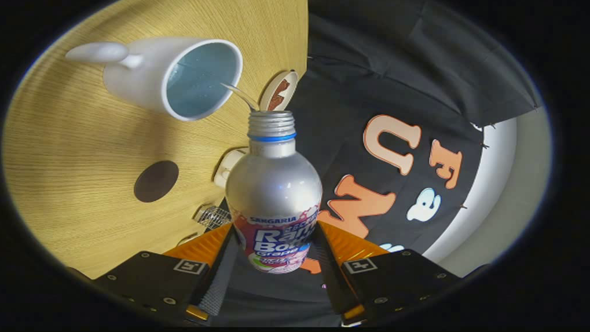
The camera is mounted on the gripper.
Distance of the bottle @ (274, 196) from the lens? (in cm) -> 10.2
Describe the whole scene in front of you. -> Your gripper is holding a silvery bottle with a colourful label, its open mouth near a white cup with a pale blue inside. The cup is on a light wood-grain surface that also has a dark round patch and a few small items. Beside that is a dark cloth or sheet with large orange and white letters on it.
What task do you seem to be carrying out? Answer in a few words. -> Pouring from a bottle into a cup
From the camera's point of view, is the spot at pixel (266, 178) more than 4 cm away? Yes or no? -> Yes.
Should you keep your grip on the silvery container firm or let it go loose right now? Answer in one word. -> Firm
